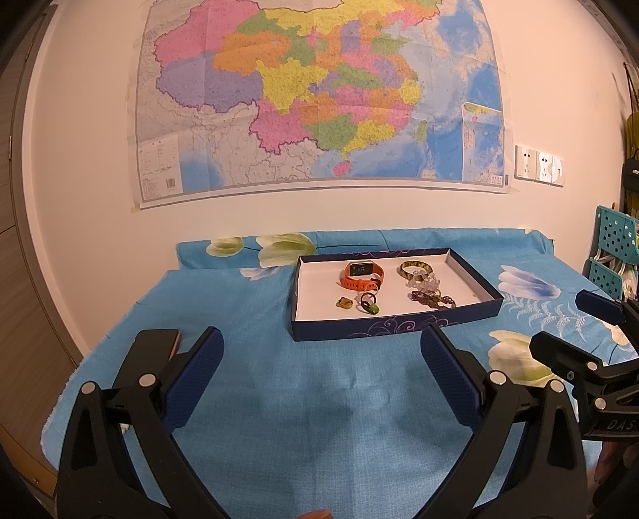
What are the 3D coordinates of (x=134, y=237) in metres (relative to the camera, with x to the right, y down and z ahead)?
(-0.502, -0.054, 0.520)

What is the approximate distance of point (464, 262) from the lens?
0.389m

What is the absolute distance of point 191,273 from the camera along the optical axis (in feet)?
1.492

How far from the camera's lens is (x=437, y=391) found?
0.199 m

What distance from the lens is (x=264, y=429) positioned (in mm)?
175

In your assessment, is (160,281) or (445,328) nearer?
(445,328)

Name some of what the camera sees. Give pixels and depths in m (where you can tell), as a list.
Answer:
- green-brown bangle (414,267)
- map (320,91): 0.403 m
- dark blue shallow box (393,323): 0.277 m
- green stone (375,309): 0.323 m
- small amber pendant (344,304): 0.339 m
- orange smartwatch (362,275)

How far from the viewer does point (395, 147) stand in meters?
0.450

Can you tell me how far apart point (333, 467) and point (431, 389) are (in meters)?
0.123

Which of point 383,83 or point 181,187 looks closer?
point 383,83

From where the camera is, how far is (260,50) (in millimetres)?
361

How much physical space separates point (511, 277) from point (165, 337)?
593 millimetres

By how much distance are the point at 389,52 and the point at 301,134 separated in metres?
0.271

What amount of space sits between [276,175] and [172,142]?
26.5 centimetres

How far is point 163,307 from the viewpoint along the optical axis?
34.2cm

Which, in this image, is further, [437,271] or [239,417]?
[437,271]

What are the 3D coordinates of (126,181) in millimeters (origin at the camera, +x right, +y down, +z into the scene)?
(-502, -197, 461)

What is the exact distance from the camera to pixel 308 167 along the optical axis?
468 millimetres
